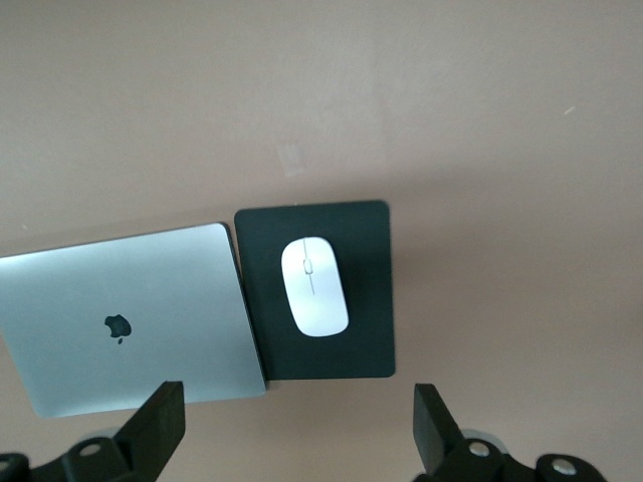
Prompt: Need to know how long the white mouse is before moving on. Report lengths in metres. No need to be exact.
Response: 0.11 m

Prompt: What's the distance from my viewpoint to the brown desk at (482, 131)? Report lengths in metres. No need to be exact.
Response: 0.37 m

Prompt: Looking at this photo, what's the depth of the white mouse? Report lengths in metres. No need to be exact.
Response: 0.41 m

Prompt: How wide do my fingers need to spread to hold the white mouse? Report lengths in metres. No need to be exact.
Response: 0.06 m

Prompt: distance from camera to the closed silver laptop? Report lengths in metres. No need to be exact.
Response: 0.44 m

